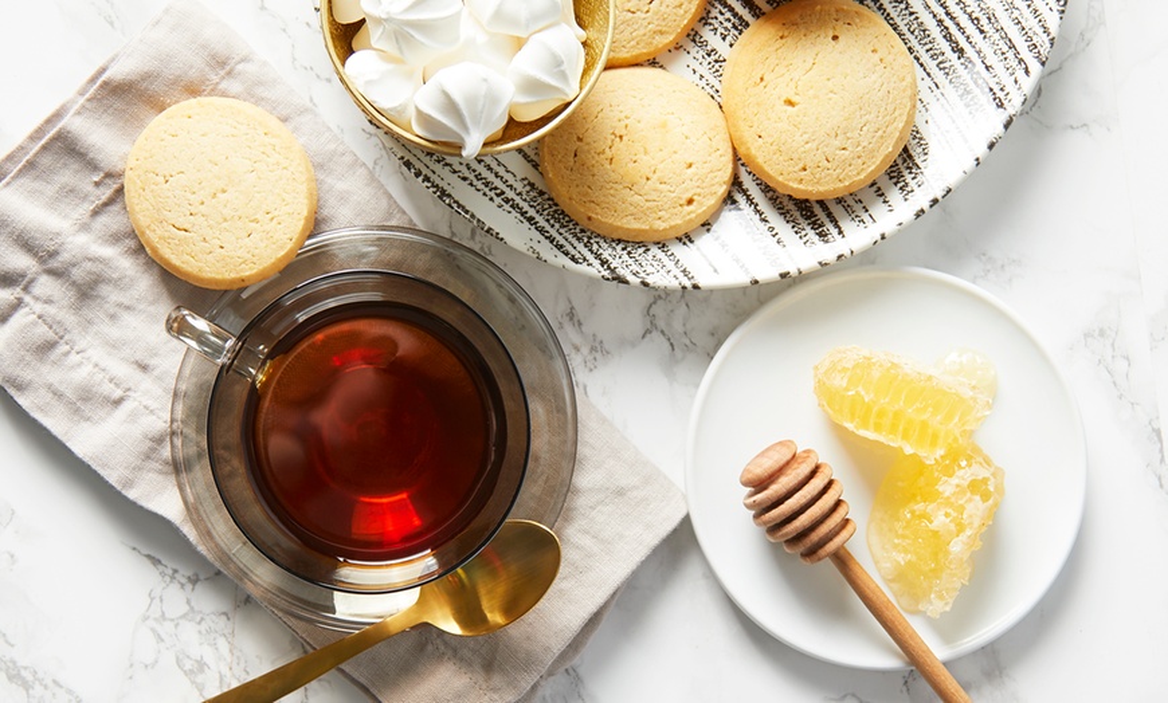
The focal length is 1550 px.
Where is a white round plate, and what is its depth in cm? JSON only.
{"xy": [788, 408], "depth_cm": 58.7}
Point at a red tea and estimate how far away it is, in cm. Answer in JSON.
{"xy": [373, 432], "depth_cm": 53.8}
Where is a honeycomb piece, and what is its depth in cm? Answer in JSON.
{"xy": [898, 400], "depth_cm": 56.0}
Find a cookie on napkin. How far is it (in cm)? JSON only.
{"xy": [220, 192], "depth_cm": 54.7}
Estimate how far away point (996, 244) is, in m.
0.598
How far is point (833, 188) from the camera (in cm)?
56.1
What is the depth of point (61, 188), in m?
0.554
